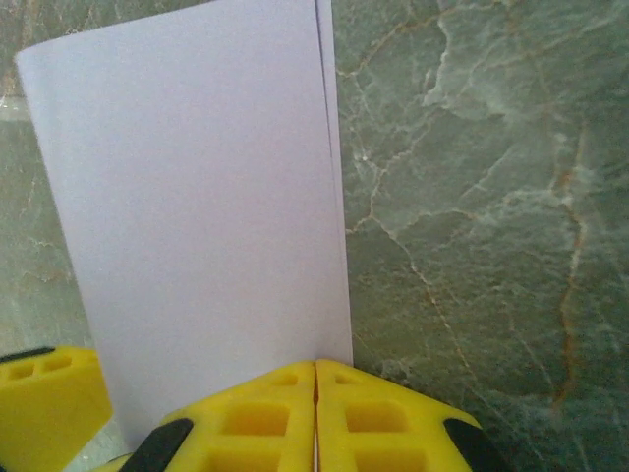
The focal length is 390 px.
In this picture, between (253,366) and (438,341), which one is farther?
(253,366)

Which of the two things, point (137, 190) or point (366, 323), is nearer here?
point (366, 323)

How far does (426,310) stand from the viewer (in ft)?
0.23

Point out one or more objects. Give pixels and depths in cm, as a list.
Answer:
- sheet [197,226]: 10.4 cm

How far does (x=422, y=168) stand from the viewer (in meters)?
0.07

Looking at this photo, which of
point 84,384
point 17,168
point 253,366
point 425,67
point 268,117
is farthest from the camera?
point 17,168

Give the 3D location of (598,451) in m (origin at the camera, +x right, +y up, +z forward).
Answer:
(0.043, -0.033, 0.058)

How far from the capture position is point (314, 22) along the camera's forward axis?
7.3 cm

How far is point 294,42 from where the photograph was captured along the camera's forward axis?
0.08 meters

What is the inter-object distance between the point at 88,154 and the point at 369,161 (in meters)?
0.10

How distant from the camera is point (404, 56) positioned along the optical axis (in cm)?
6.4

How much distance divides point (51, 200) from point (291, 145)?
0.17 metres

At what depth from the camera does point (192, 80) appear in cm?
9.4

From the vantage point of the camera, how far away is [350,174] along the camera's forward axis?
0.08 m

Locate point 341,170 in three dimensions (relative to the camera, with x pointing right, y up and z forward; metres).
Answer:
(0.005, 0.012, 0.077)

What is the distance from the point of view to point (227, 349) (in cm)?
10.9

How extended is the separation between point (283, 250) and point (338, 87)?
0.124 feet

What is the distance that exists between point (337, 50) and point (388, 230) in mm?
35
